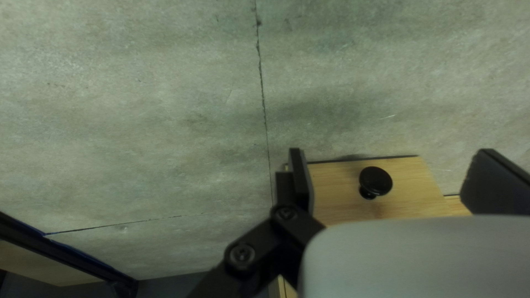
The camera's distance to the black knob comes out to 27.3 centimetres.
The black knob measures 3.1 centimetres across.
